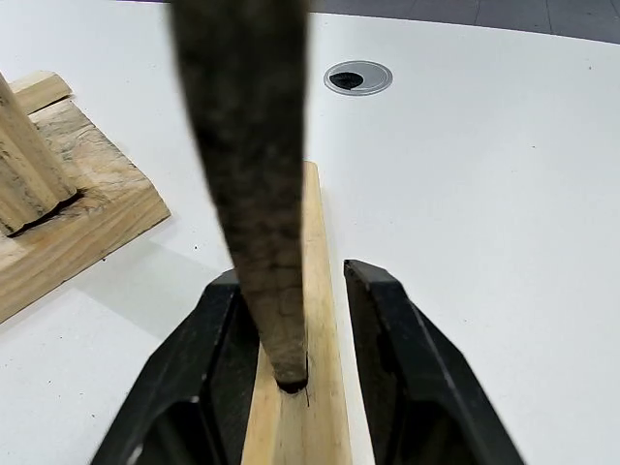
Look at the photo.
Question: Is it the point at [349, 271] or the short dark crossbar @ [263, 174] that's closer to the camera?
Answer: the short dark crossbar @ [263, 174]

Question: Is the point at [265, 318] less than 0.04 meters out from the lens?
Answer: no

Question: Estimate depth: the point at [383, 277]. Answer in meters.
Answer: around 0.077 meters

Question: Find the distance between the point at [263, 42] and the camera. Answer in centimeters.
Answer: around 4.2 centimeters

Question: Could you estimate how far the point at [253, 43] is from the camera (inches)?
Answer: around 1.7 inches

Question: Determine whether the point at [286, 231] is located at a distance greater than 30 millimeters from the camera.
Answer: yes

